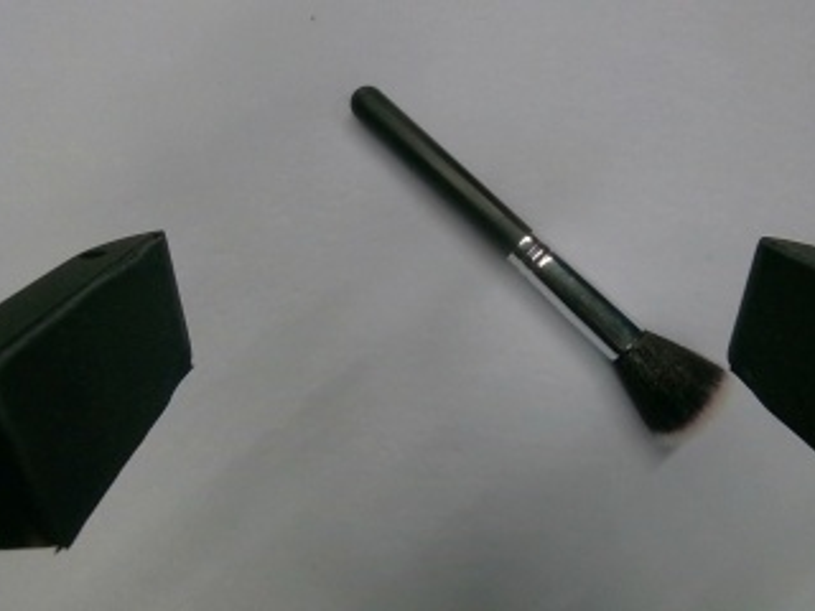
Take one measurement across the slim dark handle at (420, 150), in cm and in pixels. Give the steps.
Physical span: about 7.3 cm
Opposite edges: (357, 91), (518, 242)
Span in pixels = sqrt((518 - 357)^2 + (242 - 91)^2) = 221 px
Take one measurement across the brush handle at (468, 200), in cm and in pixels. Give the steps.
Physical span: about 11.8 cm
Opposite edges: (355, 96), (629, 347)
Span in pixels = sqrt((629 - 355)^2 + (347 - 96)^2) = 372 px
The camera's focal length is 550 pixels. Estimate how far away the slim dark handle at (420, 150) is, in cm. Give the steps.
Distance from the camera = focal length * physical span / span in pixels = 550 * 7.3 / 221 = 18.2 cm
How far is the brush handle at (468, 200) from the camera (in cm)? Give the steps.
Distance from the camera = focal length * physical span / span in pixels = 550 * 11.8 / 372 = 17.4 cm
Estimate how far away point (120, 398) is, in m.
0.07
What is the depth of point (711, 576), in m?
0.17
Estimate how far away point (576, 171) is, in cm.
18.5
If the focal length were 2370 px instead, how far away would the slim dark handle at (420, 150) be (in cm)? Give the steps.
Distance from the camera = focal length * physical span / span in pixels = 2370 * 7.3 / 221 = 78.3 cm
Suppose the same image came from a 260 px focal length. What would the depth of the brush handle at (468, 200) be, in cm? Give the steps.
Distance from the camera = focal length * physical span / span in pixels = 260 * 11.8 / 372 = 8.2 cm
